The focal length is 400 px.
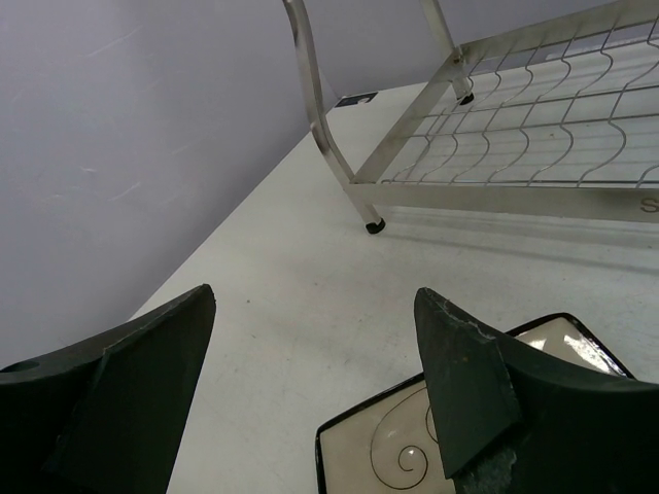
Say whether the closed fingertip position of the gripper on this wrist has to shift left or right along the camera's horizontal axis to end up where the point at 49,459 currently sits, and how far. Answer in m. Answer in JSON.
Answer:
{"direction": "left", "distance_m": 0.039}

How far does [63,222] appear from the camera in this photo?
0.643 metres

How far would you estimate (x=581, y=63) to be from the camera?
50.4 centimetres

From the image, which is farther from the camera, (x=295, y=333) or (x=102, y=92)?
(x=102, y=92)

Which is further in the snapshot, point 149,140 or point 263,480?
point 149,140

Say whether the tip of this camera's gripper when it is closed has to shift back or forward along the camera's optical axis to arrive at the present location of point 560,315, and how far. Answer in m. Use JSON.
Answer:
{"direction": "forward", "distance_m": 0.133}

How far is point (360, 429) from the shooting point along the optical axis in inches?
12.02

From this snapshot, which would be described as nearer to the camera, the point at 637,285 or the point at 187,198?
the point at 637,285

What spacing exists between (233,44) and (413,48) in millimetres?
336

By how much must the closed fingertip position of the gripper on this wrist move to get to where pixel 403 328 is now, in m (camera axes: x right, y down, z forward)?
(0.073, 0.052, 0.218)

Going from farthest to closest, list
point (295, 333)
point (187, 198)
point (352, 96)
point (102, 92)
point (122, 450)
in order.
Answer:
point (352, 96) > point (187, 198) > point (102, 92) > point (295, 333) > point (122, 450)

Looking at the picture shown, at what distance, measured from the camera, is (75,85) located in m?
0.619

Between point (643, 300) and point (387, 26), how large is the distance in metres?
0.611

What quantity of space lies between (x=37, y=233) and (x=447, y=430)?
0.715m

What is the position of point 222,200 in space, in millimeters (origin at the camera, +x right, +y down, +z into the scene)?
(-213, -106, 803)

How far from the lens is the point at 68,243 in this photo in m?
0.653

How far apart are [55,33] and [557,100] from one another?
2.314 feet

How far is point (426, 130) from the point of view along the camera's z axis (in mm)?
594

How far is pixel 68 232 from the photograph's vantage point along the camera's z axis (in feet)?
2.134

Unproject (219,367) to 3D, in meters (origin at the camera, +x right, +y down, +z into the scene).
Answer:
(-0.127, 0.133, 0.466)

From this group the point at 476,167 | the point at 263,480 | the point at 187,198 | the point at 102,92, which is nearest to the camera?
the point at 263,480

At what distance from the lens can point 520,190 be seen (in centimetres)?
30.7

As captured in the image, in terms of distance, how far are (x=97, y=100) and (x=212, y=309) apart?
2.130 ft

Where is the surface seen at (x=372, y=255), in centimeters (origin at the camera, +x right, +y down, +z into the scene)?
(4.8, 0.3, 46.2)

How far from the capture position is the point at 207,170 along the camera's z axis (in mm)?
773

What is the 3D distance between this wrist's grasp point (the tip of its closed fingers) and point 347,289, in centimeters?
29.7

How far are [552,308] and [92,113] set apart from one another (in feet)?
2.288
